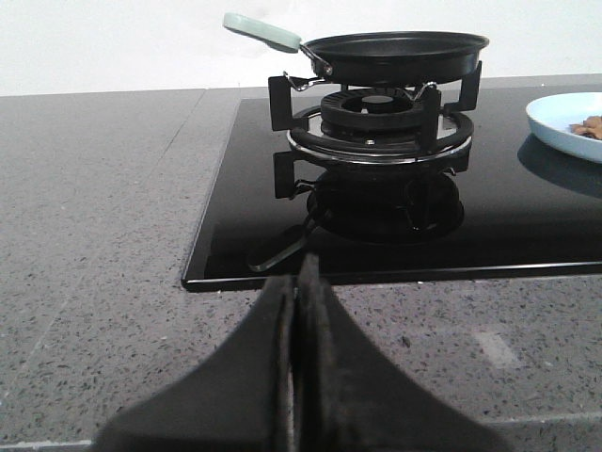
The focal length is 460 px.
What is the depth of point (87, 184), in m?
0.384
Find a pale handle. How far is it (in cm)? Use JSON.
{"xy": [261, 28], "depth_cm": 35.8}
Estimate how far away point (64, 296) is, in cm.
24.6
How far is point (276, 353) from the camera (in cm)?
8.0
